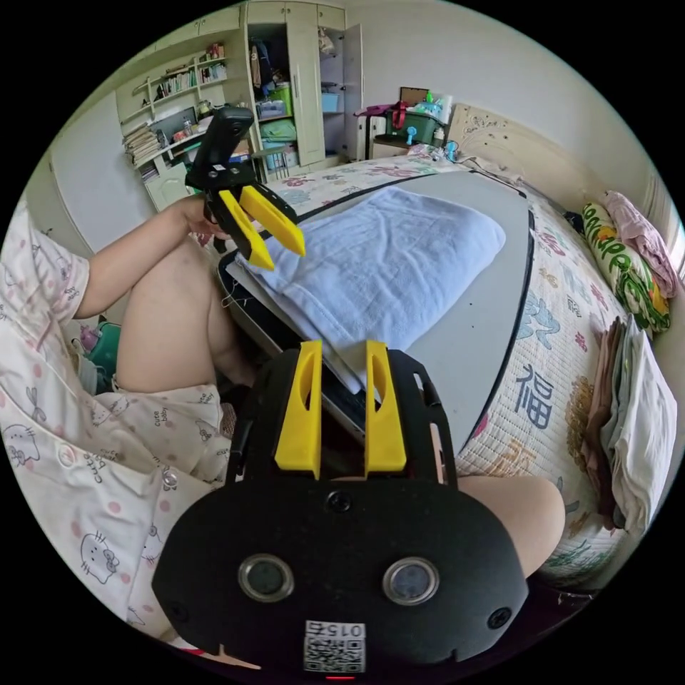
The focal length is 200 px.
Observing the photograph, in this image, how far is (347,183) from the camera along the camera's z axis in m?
0.601

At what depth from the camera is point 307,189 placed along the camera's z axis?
59.0cm

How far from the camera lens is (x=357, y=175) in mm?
668

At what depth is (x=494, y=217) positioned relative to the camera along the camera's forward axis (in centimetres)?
45.0

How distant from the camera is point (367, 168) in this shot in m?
0.760

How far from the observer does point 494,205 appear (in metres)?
0.527

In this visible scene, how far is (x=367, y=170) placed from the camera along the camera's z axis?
730 mm
